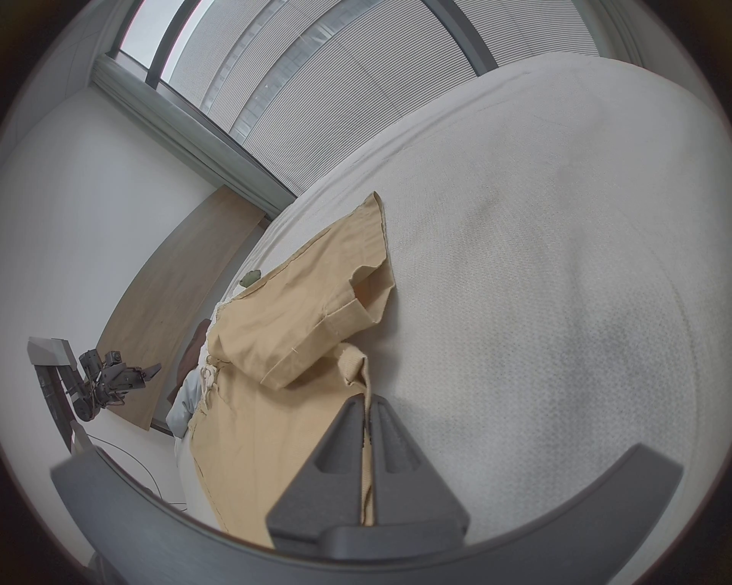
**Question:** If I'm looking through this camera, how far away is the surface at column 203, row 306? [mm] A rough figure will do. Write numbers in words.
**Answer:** Eight hundred eighty-eight millimetres.

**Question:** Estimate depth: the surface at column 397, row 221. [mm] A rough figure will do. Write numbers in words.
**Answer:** One hundred ninety-four millimetres.

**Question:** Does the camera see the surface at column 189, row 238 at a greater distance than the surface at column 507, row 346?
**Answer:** Yes.

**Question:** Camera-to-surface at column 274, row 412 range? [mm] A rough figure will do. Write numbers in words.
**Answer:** One hundred fifty-two millimetres.

